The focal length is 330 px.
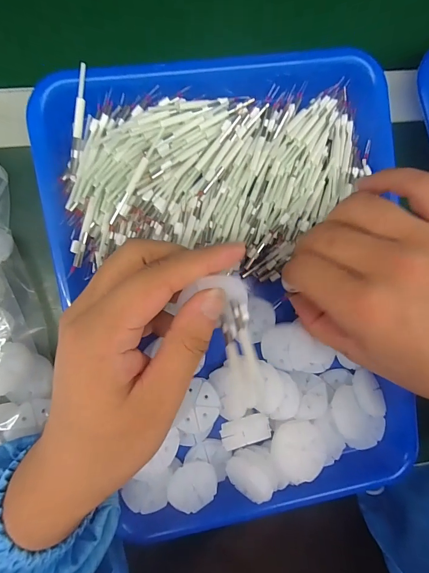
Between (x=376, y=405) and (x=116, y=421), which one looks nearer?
(x=116, y=421)

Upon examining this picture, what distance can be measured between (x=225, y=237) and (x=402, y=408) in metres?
0.201

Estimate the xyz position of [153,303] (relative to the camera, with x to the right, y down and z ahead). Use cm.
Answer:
(-2.8, 0.8, 15.3)

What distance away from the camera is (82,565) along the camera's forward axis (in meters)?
0.194

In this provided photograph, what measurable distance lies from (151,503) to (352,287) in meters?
0.215

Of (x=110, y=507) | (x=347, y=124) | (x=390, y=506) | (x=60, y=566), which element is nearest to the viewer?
(x=60, y=566)

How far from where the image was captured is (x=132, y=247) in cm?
17.3

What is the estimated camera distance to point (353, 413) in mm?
248

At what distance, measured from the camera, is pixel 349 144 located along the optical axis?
24.8 cm

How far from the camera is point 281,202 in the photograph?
0.803 feet

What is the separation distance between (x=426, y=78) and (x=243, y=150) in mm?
145

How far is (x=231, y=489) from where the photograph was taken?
0.258 metres

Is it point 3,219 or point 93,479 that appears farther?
point 3,219

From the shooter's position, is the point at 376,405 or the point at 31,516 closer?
the point at 31,516

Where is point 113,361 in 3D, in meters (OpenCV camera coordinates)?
(-0.045, 0.033, 0.145)

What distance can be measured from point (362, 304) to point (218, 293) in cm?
7.1

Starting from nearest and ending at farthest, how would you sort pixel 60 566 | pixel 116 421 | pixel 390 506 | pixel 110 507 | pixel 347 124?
pixel 116 421
pixel 60 566
pixel 110 507
pixel 347 124
pixel 390 506

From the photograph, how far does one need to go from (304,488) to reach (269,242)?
0.647 ft

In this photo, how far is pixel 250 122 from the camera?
0.234 metres

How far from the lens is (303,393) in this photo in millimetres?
255

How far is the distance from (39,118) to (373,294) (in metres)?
0.223

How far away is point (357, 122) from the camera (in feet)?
0.823

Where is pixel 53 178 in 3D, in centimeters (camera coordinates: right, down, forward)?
(-10.7, -7.1, 21.8)
